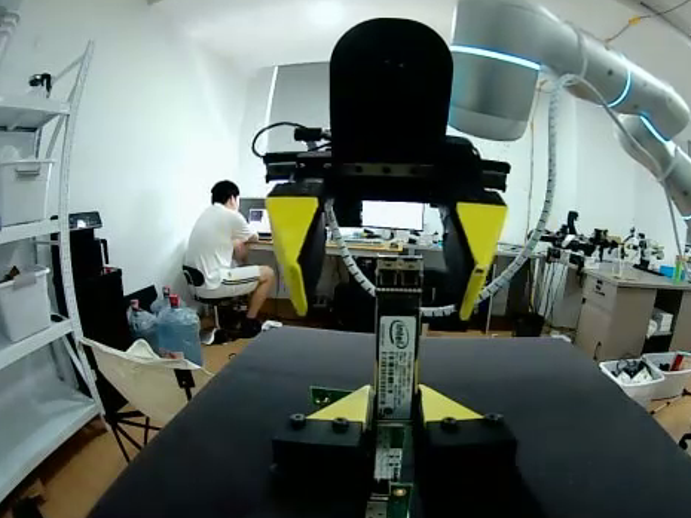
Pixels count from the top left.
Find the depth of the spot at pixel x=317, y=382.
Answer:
462 millimetres.
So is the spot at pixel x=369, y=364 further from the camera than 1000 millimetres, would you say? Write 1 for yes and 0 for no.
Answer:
0
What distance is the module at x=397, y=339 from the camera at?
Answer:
97 millimetres.
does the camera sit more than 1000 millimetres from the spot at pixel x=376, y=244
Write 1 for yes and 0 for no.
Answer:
1
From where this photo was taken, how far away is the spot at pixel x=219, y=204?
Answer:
2225 millimetres.
